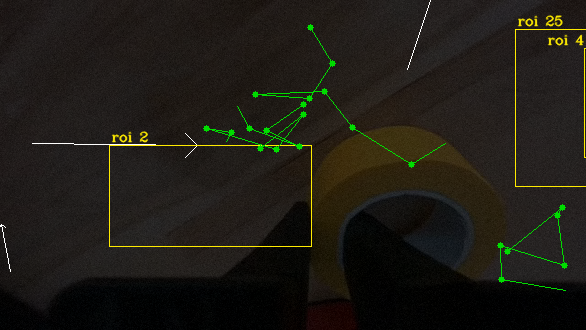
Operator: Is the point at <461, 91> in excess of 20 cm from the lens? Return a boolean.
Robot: false
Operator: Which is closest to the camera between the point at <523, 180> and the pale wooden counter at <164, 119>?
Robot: the pale wooden counter at <164, 119>
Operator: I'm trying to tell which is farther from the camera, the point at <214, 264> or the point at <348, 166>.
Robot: the point at <214, 264>
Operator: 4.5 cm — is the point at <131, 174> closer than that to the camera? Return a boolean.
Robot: false
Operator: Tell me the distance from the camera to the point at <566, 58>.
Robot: 9.9 cm
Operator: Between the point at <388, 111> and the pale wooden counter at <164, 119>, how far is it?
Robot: 7.8 cm
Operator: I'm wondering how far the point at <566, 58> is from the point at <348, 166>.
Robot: 8.3 cm
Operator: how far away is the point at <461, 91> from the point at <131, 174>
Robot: 12.3 cm
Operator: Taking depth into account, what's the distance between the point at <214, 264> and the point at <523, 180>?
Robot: 13.8 cm
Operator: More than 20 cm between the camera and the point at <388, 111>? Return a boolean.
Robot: false
